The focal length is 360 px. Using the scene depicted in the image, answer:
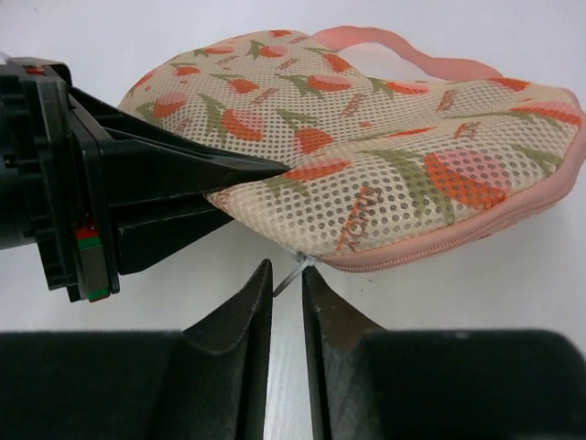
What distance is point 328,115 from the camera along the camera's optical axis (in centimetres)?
19.0

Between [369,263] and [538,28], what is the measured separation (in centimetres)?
31.0

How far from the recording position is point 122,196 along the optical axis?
121mm

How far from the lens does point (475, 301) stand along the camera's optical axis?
8.71 inches

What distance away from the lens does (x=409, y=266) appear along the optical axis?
0.777ft

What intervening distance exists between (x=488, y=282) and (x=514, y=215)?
0.112 meters

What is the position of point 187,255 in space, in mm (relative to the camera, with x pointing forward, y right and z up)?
(267, -78, -26)

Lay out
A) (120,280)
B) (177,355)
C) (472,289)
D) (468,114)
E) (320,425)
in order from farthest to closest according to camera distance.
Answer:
(120,280)
(472,289)
(468,114)
(320,425)
(177,355)

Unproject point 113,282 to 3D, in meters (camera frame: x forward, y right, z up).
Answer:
(0.133, -0.067, -0.023)

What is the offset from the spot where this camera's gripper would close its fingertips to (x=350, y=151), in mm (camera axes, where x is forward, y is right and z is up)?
(0, 26, 50)

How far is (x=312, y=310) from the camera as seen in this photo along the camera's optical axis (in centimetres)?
9.6

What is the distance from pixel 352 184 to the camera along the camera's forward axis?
132mm

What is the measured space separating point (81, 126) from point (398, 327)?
0.198 meters

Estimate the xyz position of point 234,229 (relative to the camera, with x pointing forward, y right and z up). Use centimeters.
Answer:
(26.9, -4.2, -0.6)

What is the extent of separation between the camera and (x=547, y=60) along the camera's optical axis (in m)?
0.288

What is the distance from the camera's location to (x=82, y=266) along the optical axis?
0.408 ft

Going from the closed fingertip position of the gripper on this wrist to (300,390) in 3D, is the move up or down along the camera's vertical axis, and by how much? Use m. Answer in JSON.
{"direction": "down", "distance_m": 0.082}

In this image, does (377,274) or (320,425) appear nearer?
(320,425)

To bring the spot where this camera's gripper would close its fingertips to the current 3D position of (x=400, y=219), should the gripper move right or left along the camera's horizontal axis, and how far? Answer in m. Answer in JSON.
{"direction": "right", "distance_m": 0.040}

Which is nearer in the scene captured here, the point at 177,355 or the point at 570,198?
the point at 177,355

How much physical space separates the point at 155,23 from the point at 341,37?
212 millimetres

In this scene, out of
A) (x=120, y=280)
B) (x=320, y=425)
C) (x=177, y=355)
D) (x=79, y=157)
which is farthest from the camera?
(x=120, y=280)

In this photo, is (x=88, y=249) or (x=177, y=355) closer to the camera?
(x=177, y=355)

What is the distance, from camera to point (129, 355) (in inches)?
1.30

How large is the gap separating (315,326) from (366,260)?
0.049 meters

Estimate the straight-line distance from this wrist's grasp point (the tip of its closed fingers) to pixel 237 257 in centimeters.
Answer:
11.7
